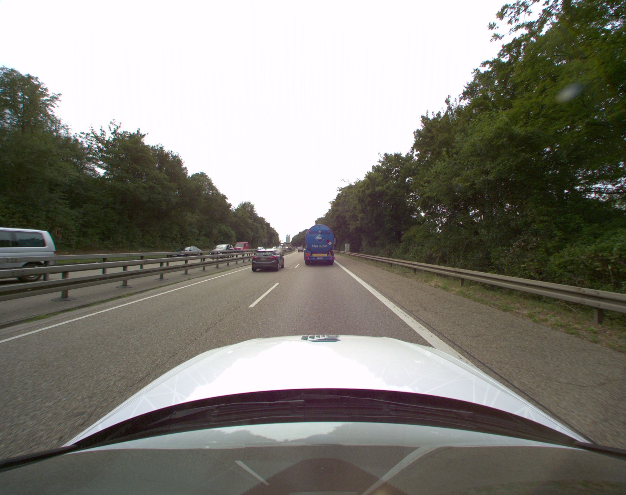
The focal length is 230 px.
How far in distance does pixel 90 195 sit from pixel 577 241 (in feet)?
133

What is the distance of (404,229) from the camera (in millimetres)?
23953

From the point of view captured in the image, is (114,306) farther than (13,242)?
No

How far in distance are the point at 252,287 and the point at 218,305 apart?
9.39 feet

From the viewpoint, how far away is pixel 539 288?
5.30 metres

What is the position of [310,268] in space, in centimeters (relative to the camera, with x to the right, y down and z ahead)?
(-49, 161, 1678)

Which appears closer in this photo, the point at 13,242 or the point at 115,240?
the point at 13,242

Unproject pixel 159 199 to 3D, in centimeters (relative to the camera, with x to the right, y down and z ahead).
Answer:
(-2126, -622, 3154)

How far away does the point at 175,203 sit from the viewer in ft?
119

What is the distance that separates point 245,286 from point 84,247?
7925mm

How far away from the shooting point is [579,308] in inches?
260

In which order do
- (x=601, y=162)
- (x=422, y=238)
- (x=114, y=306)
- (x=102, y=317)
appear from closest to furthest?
(x=102, y=317), (x=114, y=306), (x=601, y=162), (x=422, y=238)

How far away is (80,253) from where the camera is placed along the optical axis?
1026cm

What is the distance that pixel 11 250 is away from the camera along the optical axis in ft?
26.2

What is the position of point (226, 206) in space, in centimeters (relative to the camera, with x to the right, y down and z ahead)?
(-2370, -1023, 6087)

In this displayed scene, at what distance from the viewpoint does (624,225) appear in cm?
759

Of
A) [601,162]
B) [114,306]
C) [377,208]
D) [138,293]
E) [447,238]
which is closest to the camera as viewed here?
[114,306]

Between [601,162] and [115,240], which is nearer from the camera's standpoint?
[601,162]

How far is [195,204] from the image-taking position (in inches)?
1522

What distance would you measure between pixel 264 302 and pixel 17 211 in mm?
25789

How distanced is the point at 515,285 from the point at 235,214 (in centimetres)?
7808

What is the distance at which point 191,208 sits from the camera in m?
38.7

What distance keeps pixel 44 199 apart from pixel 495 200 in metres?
34.0
